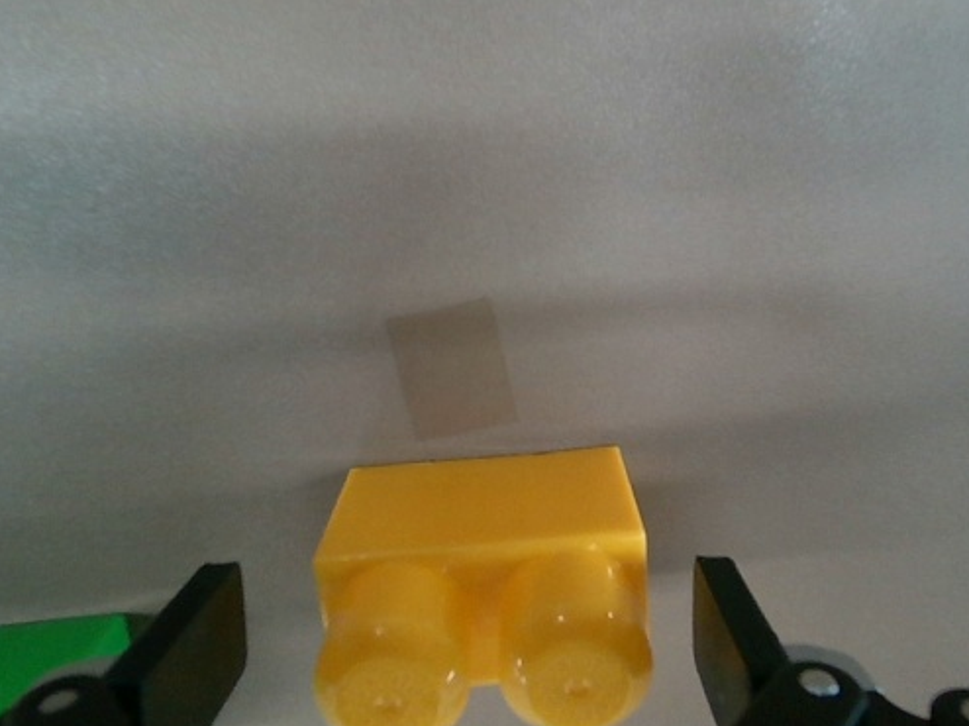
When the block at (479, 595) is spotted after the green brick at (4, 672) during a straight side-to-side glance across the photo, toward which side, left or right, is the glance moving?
right
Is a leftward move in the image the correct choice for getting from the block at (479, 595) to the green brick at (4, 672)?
yes
